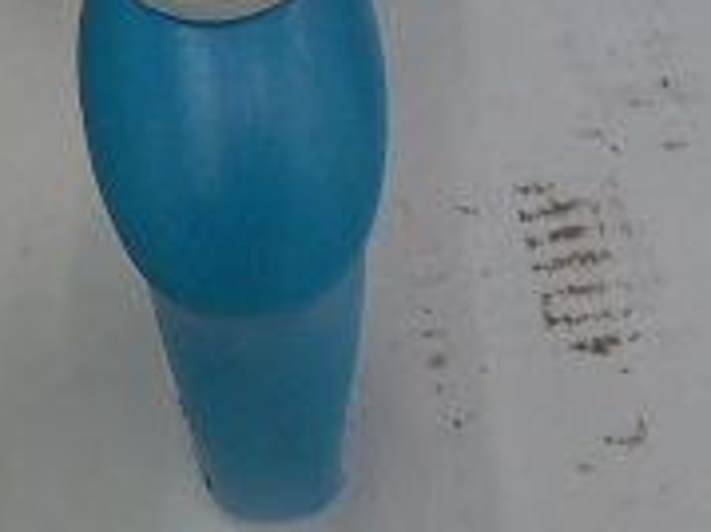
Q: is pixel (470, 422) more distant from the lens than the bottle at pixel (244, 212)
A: Yes
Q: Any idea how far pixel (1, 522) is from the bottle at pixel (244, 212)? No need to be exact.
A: 178 mm
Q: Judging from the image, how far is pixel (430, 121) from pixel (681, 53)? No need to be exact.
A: 108 mm
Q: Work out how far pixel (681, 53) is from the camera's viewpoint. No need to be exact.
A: 370 mm
